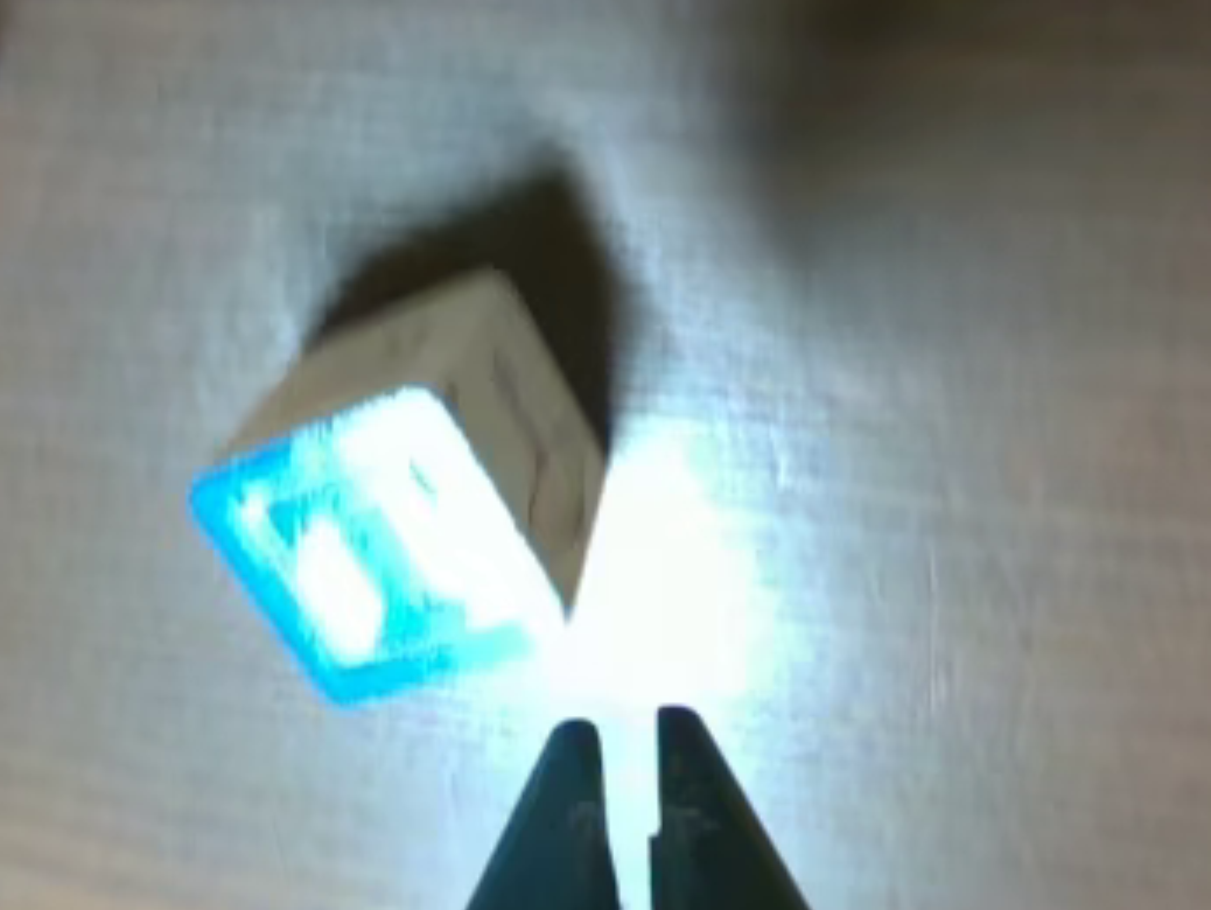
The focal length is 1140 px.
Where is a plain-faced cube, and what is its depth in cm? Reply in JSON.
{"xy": [400, 502], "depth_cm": 10.7}
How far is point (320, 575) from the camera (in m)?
0.11
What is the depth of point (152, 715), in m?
0.17
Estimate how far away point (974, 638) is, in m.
0.14
